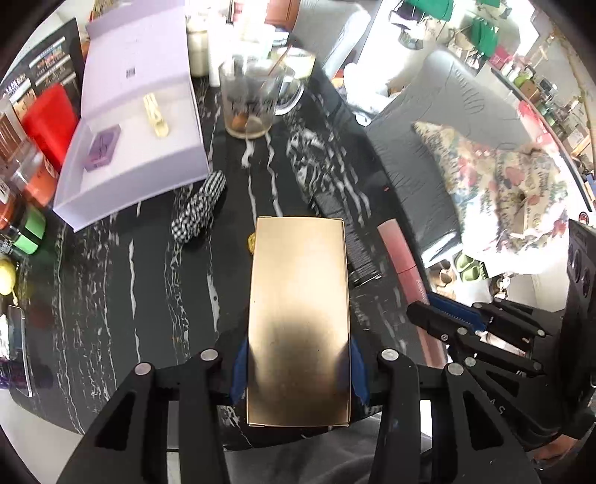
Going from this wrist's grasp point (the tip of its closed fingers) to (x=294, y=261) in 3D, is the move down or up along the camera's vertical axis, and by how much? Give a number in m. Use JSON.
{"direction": "up", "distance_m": 0.030}

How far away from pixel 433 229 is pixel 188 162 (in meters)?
0.442

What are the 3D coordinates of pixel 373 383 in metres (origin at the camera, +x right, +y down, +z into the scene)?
(0.027, 0.046, 0.067)

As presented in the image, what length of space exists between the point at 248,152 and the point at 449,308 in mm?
302

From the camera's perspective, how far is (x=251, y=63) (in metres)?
0.234

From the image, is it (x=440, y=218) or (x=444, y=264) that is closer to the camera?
(x=440, y=218)

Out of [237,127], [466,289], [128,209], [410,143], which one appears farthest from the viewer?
[466,289]

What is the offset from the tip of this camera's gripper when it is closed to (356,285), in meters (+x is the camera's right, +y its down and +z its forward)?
(0.067, 0.003, 0.118)

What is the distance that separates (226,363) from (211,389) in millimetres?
13

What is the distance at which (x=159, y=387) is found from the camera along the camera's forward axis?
61 mm

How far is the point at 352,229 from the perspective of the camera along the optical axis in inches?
10.10

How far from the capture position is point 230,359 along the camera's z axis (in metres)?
0.078

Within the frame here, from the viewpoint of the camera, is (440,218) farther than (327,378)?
Yes

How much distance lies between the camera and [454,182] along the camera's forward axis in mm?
297

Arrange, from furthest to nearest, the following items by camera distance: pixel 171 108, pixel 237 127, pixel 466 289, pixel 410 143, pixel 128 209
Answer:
pixel 466 289 > pixel 410 143 > pixel 171 108 > pixel 237 127 > pixel 128 209

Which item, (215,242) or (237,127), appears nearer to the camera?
(215,242)

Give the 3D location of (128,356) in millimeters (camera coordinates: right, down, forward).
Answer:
(-181, 112, 177)

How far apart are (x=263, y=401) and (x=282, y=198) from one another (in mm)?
235

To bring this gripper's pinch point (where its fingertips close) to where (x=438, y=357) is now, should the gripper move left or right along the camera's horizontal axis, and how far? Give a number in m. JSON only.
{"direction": "right", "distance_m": 0.114}

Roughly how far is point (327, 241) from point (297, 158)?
0.236 meters

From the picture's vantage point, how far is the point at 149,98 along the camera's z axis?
26.9cm

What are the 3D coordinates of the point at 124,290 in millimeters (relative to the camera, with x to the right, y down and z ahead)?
(-194, 44, 202)

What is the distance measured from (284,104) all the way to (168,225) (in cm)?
24.3

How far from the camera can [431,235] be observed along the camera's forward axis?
0.408 m

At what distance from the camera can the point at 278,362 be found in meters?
0.088

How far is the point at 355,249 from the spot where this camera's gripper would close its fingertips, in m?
0.139

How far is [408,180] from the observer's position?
17.66 inches
